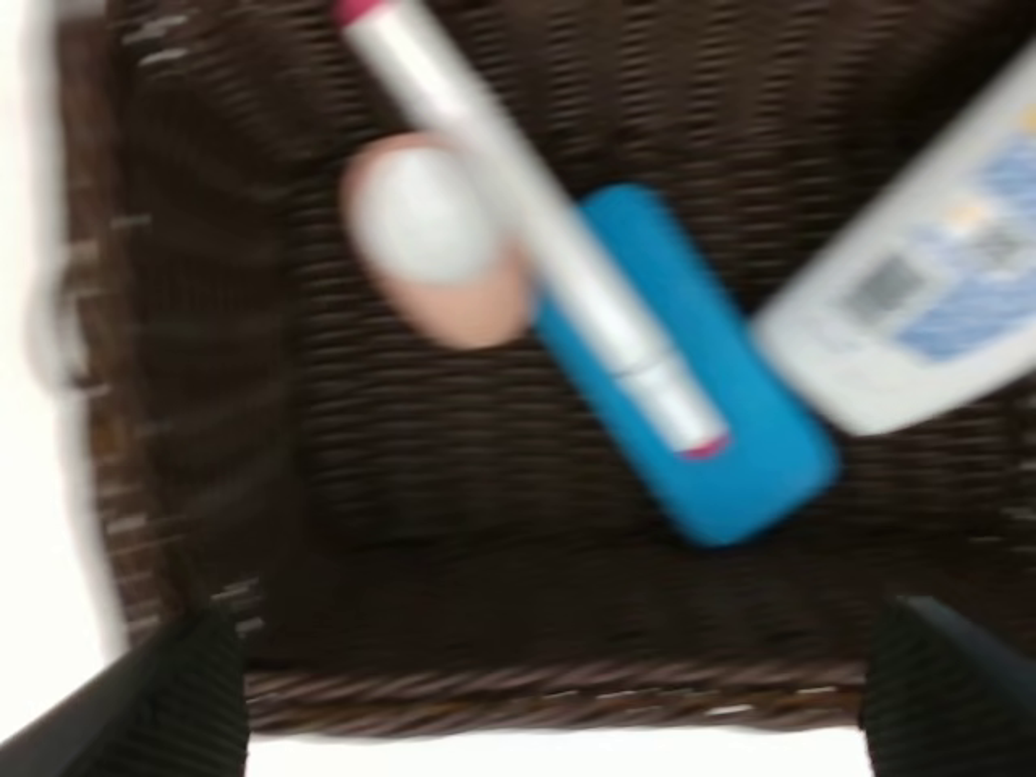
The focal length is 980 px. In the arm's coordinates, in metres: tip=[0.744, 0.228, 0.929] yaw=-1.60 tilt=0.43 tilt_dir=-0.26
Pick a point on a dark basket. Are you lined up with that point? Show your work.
Dark basket: pixel (437, 554)
Going straight down, the gripper lands at: (475, 501)
Error right in the picture ≈ -0.013 m
Error up in the picture ≈ -0.014 m
Picture right, in the arm's axes = (cos(yaw), sin(yaw)) = (cos(-1.60), sin(-1.60)) = (-0.029, -1.000)
Picture up, in the arm's axes = (-sin(yaw), cos(yaw)) = (1.000, -0.029)
Move = error right × picture right + error up × picture up = -0.013 × (-0.029, -1.000) + (-0.014) × (1.000, -0.029) = (-0.014, 0.013) m
Goal = tip + move = (0.744, 0.228) + (-0.014, 0.013) = (0.730, 0.241) m
Length of the move = √((-0.014)² + 0.013²) = 0.019 m
Lined up (within 0.02 m)? 0.019 < 0.02, so yes
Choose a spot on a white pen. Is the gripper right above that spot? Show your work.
White pen: pixel (400, 41)
Going straight down, the gripper lands at: (475, 501)
Error right in the picture ≈ -0.022 m
Error up in the picture ≈ 0.125 m
Picture right, in the arm's axes = (cos(yaw), sin(yaw)) = (cos(-1.60), sin(-1.60)) = (-0.029, -1.000)
Picture up, in the arm's axes = (-sin(yaw), cos(yaw)) = (1.000, -0.029)
Move = error right × picture right + error up × picture up = -0.022 × (-0.029, -1.000) + 0.125 × (1.000, -0.029) = (0.126, 0.018) m
Goal = tip + move = (0.744, 0.228) + (0.126, 0.018) = (0.870, 0.246) m
Length of the move = √(0.126² + 0.018²) = 0.127 m
Lined up (within 0.02 m)? 0.127 ≥ 0.02, so no
